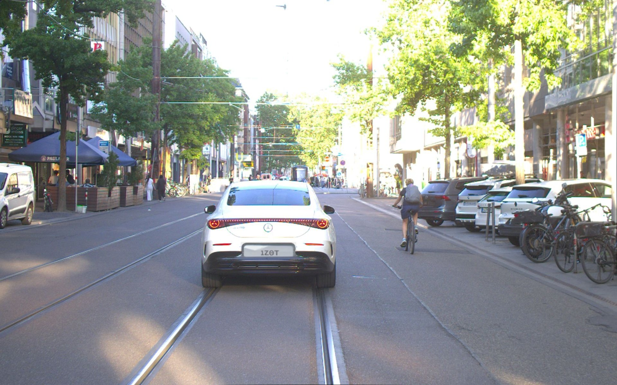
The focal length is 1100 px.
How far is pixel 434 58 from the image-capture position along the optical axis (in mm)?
40869

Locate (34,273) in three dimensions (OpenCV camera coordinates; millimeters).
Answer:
(-4189, 1304, 16992)

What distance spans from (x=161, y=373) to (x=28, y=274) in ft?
28.8

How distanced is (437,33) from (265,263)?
30547mm

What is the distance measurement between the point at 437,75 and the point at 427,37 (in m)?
2.24

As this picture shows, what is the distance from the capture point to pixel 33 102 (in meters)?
44.1

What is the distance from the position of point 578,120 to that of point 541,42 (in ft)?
47.4

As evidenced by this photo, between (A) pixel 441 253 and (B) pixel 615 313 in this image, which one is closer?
(B) pixel 615 313

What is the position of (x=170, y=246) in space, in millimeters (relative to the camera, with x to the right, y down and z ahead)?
(-2903, 1228, 23437)

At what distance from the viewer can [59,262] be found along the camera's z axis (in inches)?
760

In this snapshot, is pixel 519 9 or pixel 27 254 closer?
pixel 27 254

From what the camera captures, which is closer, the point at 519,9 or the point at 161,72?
the point at 519,9

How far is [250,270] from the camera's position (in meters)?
13.9

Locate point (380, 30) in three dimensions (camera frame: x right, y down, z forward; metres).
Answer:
(3.04, -6.39, 44.86)

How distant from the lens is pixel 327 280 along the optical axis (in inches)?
571

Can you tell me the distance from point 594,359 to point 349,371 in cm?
245

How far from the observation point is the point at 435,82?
42525mm

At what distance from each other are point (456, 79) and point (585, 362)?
3285 centimetres

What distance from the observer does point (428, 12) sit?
41552 mm

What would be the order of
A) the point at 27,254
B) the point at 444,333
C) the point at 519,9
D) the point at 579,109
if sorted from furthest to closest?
the point at 579,109 → the point at 519,9 → the point at 27,254 → the point at 444,333

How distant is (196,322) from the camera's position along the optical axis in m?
11.6

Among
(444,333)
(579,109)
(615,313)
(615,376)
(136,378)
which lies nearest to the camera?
(136,378)

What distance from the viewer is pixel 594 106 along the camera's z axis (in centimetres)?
3960
